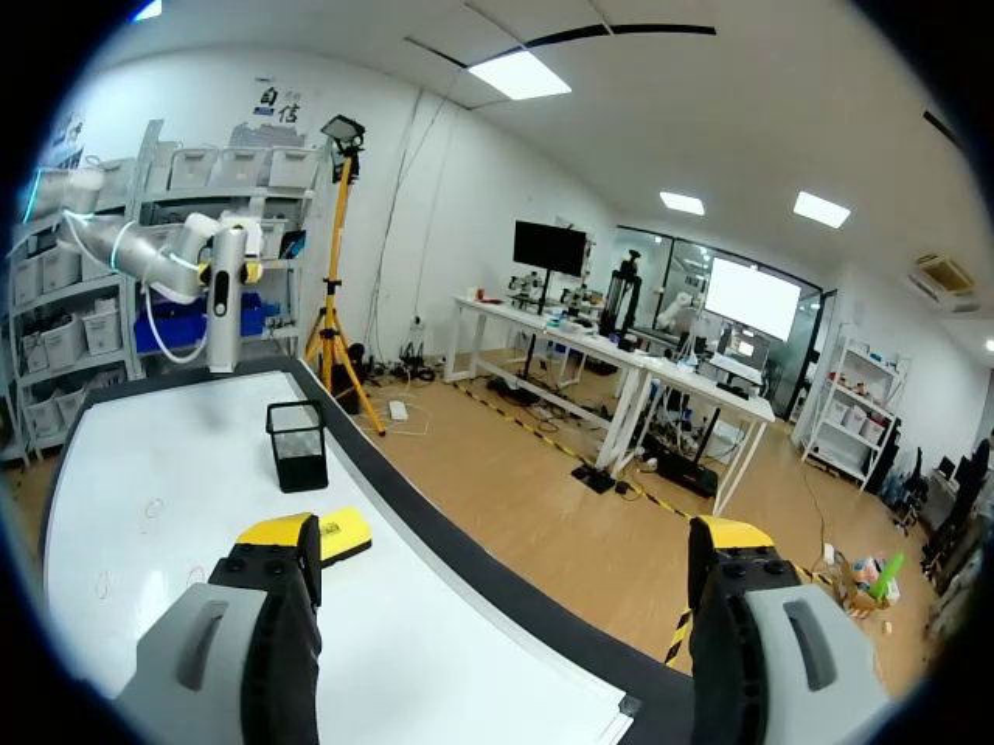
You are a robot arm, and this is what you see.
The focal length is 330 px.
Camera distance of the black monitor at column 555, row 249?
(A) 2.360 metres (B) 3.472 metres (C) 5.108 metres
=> (A)
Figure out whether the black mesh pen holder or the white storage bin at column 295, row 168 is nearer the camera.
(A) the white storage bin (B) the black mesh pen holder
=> (B)
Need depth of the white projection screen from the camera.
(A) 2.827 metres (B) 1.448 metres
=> (B)
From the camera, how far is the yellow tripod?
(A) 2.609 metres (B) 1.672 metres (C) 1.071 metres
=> (B)
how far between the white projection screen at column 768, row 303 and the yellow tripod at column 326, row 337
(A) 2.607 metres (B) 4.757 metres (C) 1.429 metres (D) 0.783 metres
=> (A)
